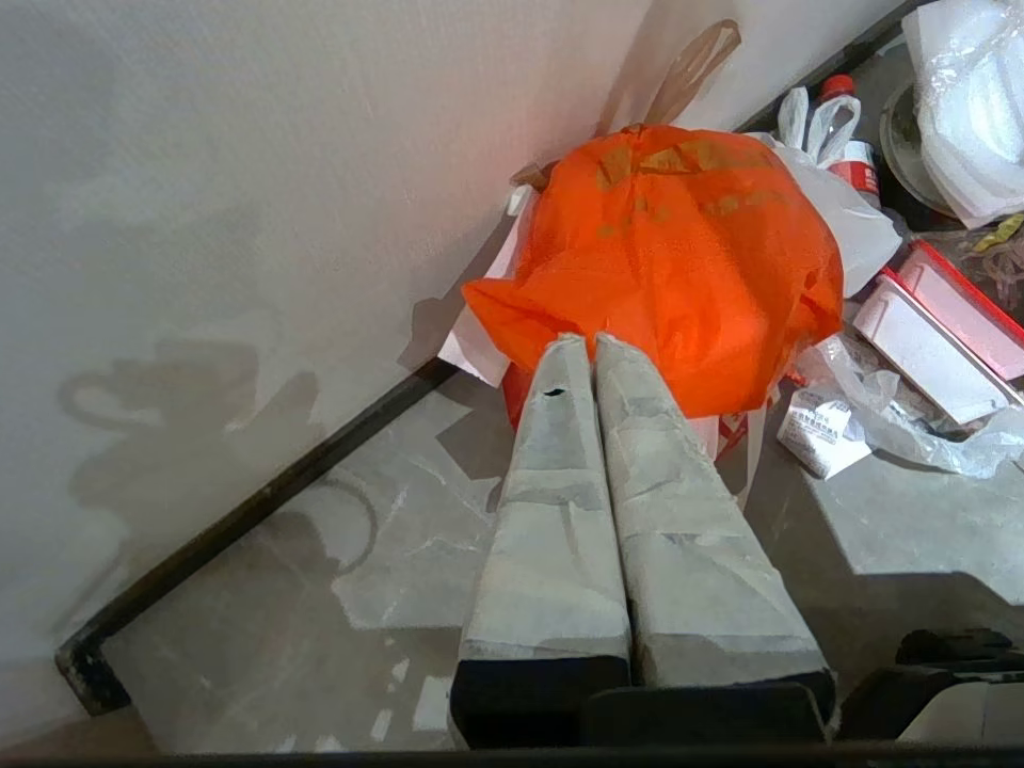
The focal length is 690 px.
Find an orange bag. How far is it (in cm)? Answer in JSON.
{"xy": [677, 257], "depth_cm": 41.3}
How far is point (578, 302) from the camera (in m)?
0.390
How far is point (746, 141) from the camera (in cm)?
46.9
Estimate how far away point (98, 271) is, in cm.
30.3
